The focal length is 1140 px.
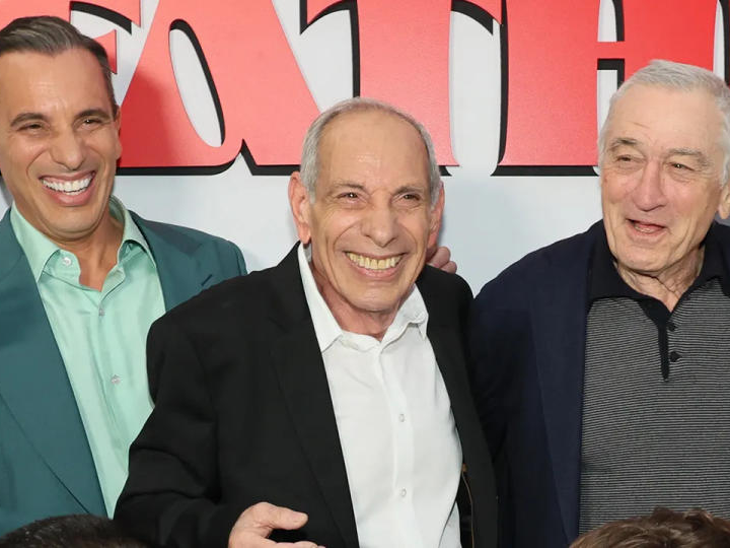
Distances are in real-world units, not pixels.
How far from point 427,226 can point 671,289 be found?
65 centimetres

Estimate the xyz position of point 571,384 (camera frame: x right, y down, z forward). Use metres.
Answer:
(0.45, 0.24, 2.50)

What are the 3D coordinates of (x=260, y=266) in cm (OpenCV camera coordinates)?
(-31, -2, 339)

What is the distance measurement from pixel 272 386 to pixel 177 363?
192 mm

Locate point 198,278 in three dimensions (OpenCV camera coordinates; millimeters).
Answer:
(-410, 11, 2813)

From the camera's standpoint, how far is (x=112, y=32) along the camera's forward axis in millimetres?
3265

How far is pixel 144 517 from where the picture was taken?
2.18 m

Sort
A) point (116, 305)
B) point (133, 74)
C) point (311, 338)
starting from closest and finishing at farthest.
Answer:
point (311, 338), point (116, 305), point (133, 74)

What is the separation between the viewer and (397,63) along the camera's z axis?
3.30m

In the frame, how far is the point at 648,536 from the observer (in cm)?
146

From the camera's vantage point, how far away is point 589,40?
330 cm

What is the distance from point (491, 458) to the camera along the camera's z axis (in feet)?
8.48

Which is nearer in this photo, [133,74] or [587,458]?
[587,458]

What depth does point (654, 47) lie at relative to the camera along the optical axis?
3.30 m

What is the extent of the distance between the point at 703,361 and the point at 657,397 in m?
0.14

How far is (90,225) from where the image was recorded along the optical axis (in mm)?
2691

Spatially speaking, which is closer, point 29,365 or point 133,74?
point 29,365

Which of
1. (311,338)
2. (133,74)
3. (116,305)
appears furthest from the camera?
(133,74)

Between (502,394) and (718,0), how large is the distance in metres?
1.45

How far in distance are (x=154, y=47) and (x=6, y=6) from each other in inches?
16.7

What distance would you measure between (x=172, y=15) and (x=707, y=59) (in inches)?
61.0

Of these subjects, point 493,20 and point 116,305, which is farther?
point 493,20

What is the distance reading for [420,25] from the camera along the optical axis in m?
3.30
